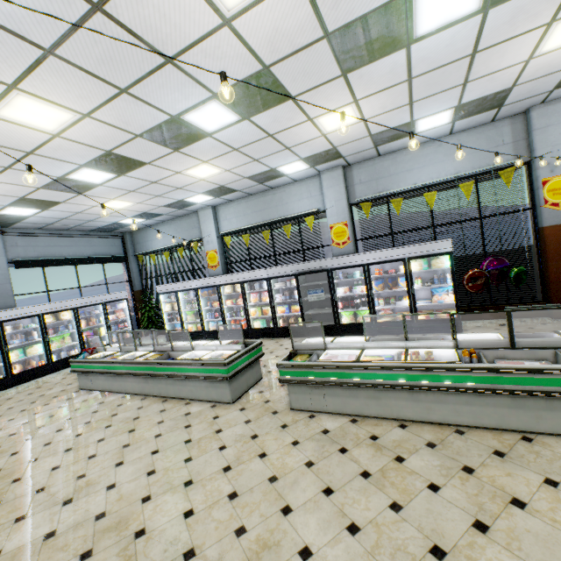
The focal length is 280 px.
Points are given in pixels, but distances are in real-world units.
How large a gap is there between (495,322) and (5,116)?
34.6 feet

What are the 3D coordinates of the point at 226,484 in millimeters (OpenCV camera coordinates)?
(-595, 2248, 3094)

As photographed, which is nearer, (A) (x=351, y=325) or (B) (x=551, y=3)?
(B) (x=551, y=3)

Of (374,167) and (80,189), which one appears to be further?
(374,167)

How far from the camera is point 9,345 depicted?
8562 millimetres

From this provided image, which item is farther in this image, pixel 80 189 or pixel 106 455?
pixel 80 189

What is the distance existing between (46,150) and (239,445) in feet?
19.7

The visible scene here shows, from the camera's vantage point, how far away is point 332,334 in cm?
829

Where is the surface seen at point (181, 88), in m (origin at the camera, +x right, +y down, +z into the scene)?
(-1.42, -2.74, 4.00)

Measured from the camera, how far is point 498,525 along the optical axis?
2203 mm

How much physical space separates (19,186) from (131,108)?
4.25 meters

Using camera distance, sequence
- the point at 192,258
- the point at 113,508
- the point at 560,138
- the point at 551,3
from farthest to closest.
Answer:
the point at 192,258 → the point at 560,138 → the point at 551,3 → the point at 113,508

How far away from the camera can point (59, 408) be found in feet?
19.8

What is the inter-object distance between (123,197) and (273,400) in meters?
7.22

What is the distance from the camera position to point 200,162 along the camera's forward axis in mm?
6648

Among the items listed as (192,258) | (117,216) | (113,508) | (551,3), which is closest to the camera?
(113,508)

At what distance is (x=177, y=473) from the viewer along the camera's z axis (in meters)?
3.39

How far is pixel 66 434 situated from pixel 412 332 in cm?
766

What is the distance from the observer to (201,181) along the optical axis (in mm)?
7973

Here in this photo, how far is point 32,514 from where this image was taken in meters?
3.11

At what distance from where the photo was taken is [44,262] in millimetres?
10180

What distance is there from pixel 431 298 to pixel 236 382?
207 inches

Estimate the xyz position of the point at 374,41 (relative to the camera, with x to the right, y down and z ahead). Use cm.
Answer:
(124, -315, 370)
